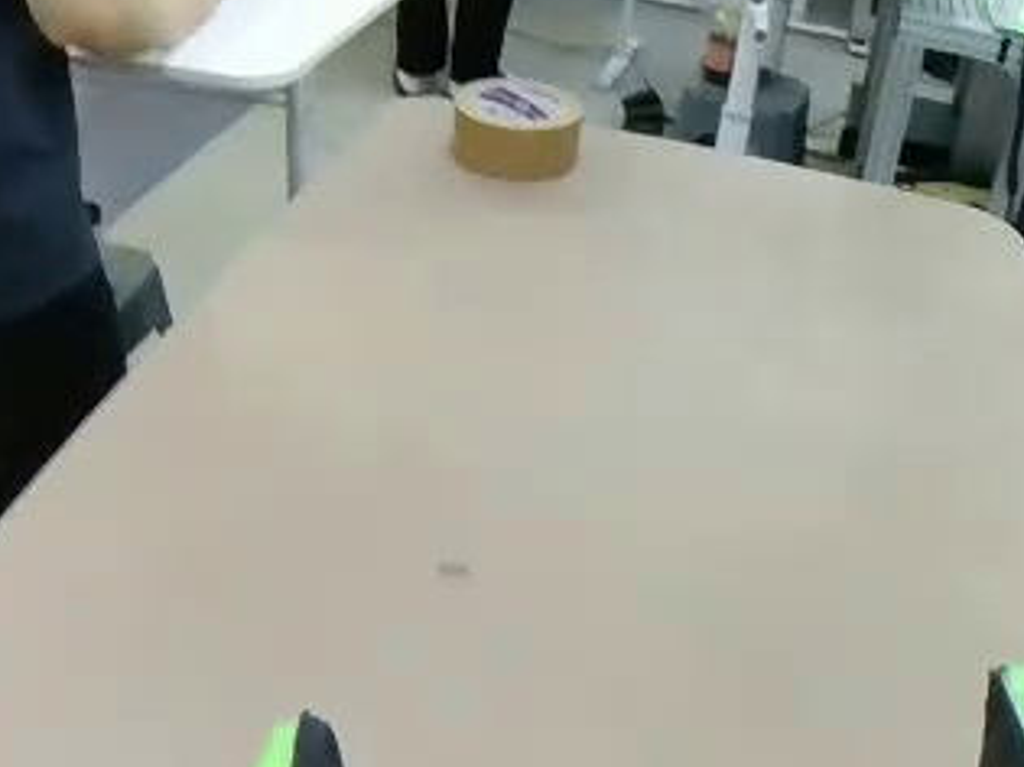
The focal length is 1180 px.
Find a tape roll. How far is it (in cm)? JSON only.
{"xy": [515, 128], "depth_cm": 98.9}
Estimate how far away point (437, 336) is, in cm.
83.2
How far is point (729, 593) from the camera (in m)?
0.660
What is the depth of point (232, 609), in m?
0.589
